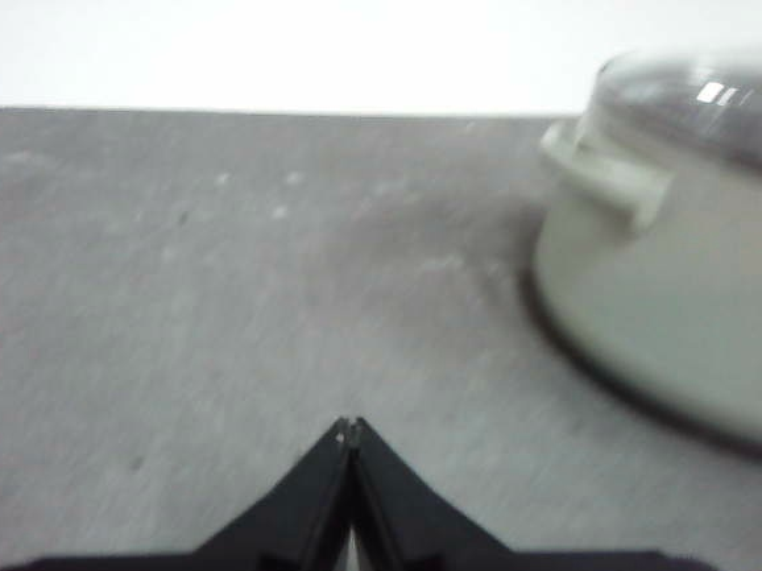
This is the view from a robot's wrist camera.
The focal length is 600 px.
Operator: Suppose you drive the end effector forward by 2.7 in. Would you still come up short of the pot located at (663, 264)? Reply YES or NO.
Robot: YES
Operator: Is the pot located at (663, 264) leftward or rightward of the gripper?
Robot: right
